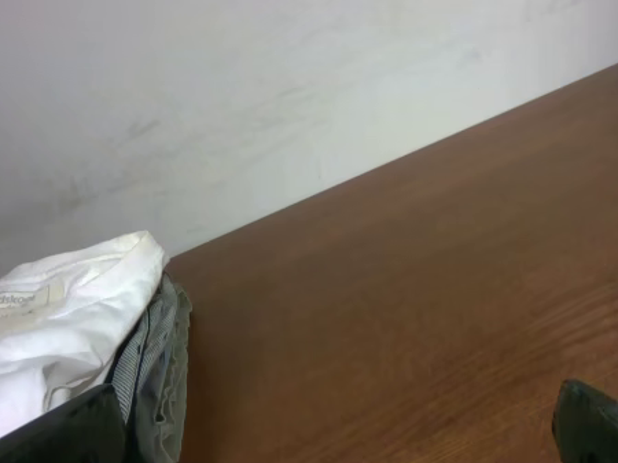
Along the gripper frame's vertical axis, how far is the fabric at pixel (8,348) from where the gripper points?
You'd move 9.4 centimetres down.
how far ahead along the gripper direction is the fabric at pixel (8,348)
I'd say 13.5 centimetres.
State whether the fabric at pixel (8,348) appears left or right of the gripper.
That's left.
